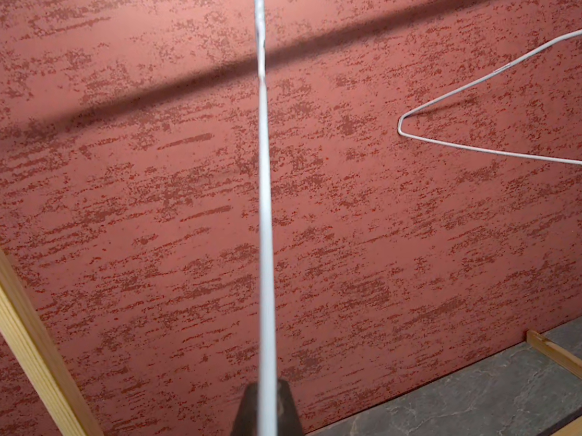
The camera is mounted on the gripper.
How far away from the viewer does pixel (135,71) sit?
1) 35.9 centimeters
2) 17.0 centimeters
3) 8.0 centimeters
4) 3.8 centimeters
1) 35.9 centimeters

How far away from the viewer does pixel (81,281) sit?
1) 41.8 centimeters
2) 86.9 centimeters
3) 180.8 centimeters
1) 41.8 centimeters

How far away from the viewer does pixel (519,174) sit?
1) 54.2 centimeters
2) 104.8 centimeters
1) 54.2 centimeters

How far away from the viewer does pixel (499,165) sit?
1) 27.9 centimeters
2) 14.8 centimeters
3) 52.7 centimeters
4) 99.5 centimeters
3) 52.7 centimeters

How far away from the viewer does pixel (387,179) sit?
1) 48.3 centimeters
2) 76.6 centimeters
1) 48.3 centimeters

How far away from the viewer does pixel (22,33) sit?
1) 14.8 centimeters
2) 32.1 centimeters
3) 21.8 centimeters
2) 32.1 centimeters

